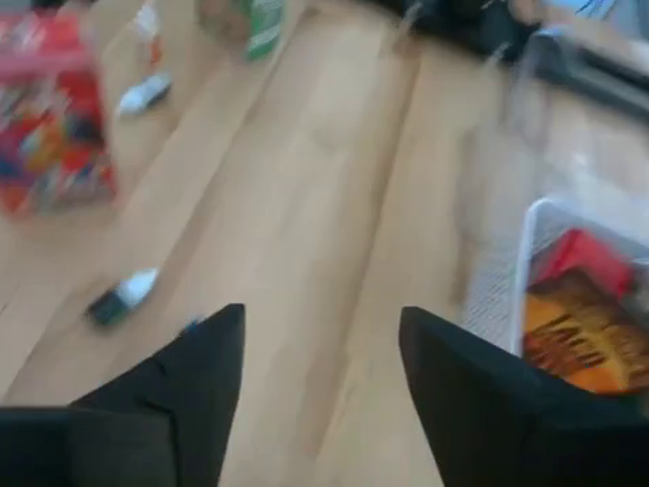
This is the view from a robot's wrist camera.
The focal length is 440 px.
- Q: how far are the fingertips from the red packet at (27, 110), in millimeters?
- 212mm
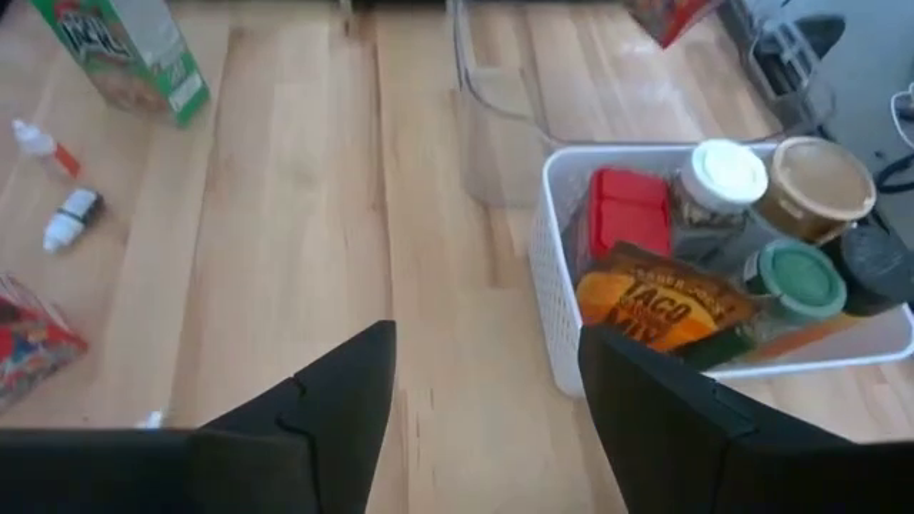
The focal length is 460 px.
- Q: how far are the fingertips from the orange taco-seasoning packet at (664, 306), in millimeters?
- 175mm
